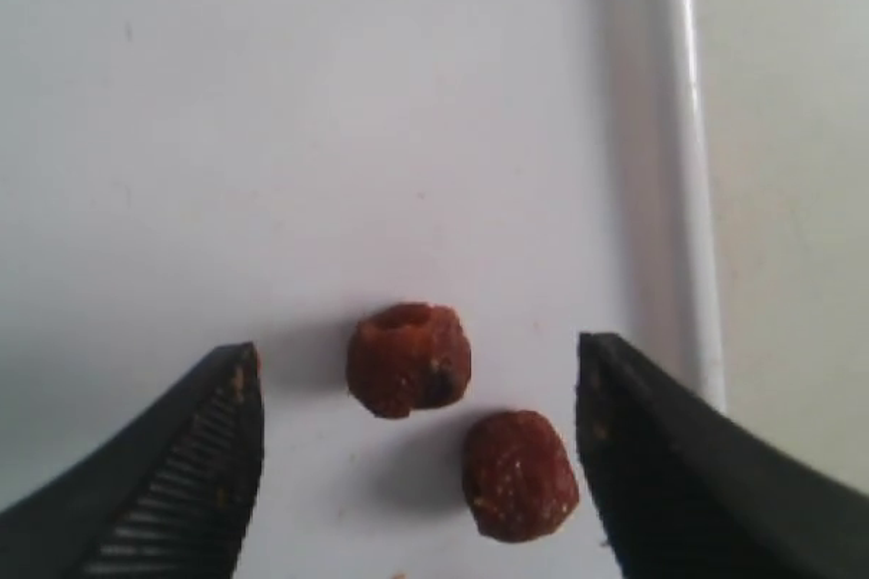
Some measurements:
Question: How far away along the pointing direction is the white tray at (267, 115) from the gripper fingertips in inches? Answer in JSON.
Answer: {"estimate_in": 1.8}

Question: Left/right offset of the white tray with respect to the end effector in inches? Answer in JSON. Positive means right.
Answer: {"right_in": -1.2}

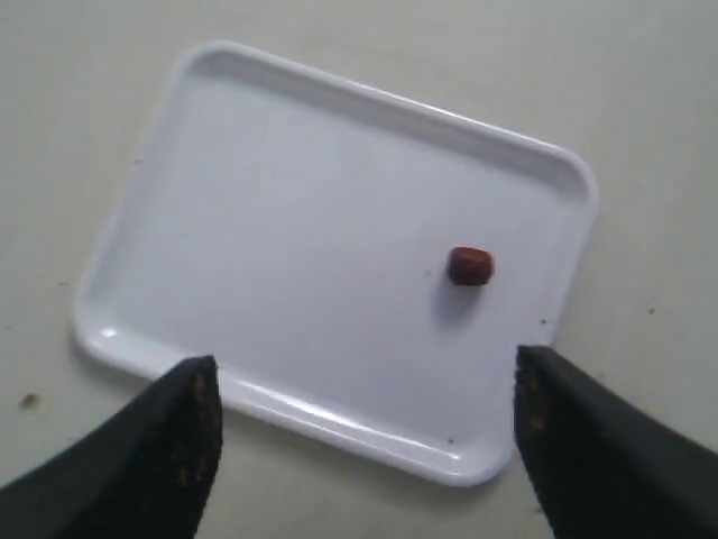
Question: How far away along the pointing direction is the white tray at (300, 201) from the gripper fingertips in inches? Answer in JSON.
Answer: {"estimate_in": 8.3}

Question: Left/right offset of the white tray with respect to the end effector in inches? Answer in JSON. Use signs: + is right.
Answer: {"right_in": -1.4}

